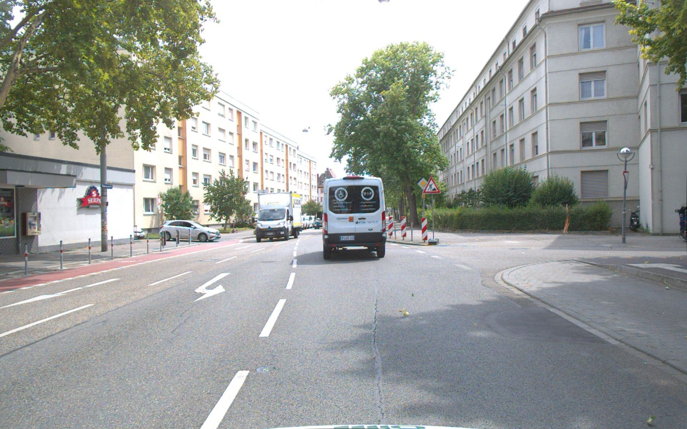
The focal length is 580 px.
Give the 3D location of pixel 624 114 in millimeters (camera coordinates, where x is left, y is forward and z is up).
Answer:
(-17279, 36232, 5758)

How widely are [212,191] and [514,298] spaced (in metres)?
52.8

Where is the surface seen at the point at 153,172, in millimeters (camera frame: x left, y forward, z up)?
(17390, 51341, 3304)

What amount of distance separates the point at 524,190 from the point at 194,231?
884 inches

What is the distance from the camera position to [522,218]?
1262 inches

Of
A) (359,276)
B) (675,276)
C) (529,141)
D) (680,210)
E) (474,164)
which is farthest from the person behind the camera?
(474,164)

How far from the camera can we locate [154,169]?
51333 millimetres

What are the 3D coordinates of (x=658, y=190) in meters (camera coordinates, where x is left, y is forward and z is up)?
(-14.73, 27.50, 0.92)

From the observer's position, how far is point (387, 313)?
8595mm

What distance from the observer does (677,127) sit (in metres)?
27.2

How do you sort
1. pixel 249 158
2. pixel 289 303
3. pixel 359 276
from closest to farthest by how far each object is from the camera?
pixel 289 303 → pixel 359 276 → pixel 249 158

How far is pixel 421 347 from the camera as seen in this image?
6.61 metres

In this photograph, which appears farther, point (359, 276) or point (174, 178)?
point (174, 178)

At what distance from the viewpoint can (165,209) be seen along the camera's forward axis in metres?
52.9

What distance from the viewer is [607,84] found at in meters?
36.6

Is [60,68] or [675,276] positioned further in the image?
[60,68]

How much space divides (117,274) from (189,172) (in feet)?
143

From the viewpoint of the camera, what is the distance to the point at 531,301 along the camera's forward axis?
972 cm

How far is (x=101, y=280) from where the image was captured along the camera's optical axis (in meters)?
14.6

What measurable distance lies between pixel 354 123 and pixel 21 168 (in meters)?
32.6

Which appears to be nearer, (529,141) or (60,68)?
(60,68)

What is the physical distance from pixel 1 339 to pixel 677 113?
28721 mm

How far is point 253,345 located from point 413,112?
51386 mm
